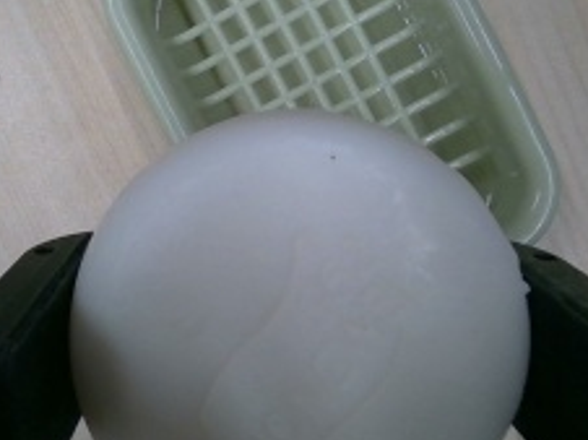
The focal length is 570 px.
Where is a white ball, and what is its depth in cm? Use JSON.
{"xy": [300, 311], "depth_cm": 6.9}
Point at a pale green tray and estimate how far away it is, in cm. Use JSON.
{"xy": [279, 11], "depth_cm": 16.1}
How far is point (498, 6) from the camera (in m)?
0.167
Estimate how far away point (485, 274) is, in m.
0.073
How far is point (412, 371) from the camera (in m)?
0.069
